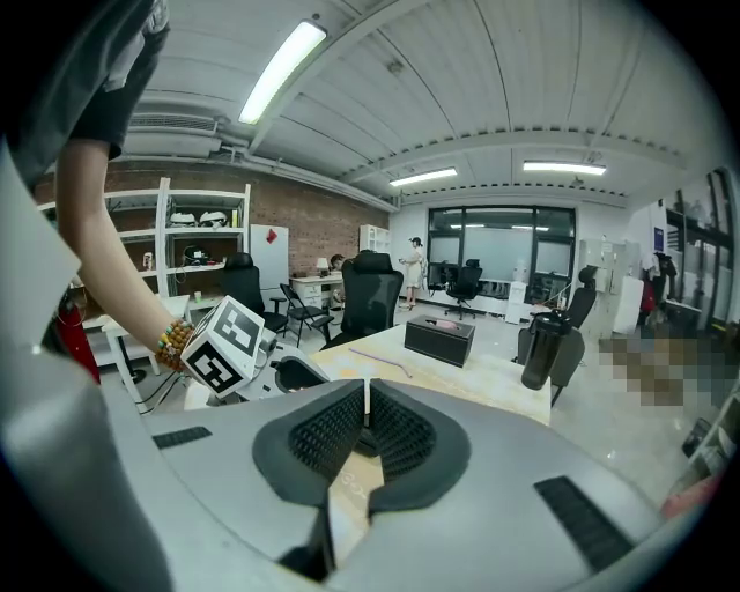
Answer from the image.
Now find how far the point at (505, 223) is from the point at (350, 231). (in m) 3.65 m
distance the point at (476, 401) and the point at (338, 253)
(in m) 3.87 m
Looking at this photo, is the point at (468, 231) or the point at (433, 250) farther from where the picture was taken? the point at (433, 250)
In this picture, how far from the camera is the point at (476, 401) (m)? 0.32 m
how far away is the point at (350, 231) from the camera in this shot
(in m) 4.05 m
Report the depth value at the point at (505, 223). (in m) 3.25 m
